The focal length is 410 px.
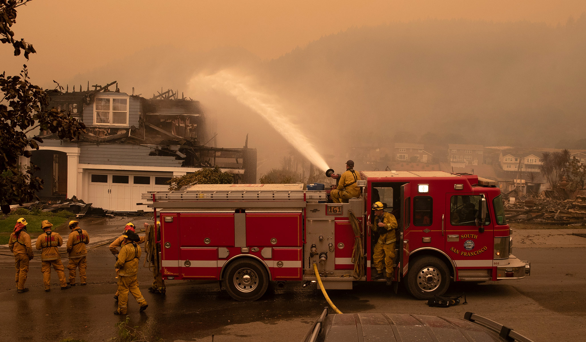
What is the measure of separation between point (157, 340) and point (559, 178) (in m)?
44.5

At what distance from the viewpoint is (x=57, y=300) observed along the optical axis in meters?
8.75

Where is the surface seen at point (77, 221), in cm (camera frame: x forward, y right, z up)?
(991, -518, -122)

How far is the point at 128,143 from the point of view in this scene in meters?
22.2

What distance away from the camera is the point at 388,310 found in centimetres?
789

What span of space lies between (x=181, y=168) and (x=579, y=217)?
1898cm

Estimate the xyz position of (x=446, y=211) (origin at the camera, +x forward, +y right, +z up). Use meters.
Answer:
(8.46, 3.15, -0.82)

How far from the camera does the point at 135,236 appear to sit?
8.00 m

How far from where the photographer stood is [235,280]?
862cm

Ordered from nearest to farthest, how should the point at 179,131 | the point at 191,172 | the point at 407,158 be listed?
the point at 191,172 → the point at 179,131 → the point at 407,158

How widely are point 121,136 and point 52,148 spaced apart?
3.58 meters

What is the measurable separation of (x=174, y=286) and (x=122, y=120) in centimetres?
1635

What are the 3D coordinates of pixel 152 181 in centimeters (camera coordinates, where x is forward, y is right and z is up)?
(2262, -769, -59)

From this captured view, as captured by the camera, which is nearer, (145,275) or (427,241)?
(427,241)

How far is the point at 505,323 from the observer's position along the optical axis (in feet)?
23.7

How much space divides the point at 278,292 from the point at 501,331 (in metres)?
6.61

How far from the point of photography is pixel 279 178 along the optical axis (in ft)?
75.1

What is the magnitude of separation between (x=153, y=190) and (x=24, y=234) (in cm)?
1299

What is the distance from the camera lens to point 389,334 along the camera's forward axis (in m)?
2.92

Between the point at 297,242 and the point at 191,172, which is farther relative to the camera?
the point at 191,172

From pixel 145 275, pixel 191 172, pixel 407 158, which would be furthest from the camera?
pixel 407 158

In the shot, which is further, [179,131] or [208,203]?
[179,131]

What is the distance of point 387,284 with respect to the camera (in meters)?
8.58
